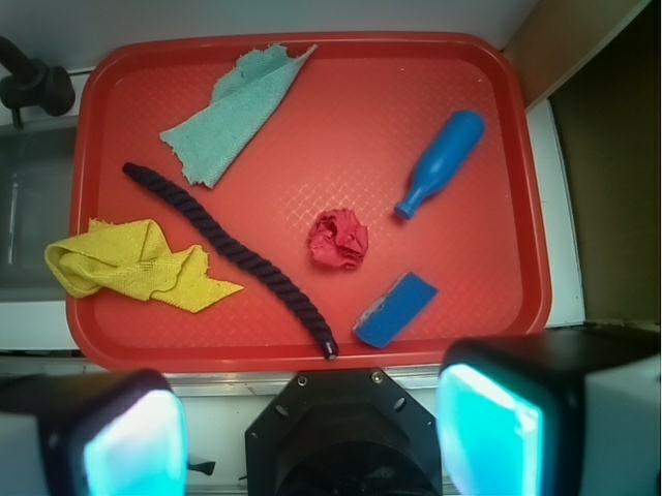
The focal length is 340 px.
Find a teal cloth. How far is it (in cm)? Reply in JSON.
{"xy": [233, 113], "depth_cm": 29.7}
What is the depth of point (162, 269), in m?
0.27
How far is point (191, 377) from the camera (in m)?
0.27
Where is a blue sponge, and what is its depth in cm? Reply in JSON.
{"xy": [395, 308], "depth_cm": 26.5}
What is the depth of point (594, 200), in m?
0.27
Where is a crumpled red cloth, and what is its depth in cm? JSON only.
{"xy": [338, 238], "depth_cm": 25.6}
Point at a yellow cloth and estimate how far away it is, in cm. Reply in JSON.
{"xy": [129, 265], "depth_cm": 26.3}
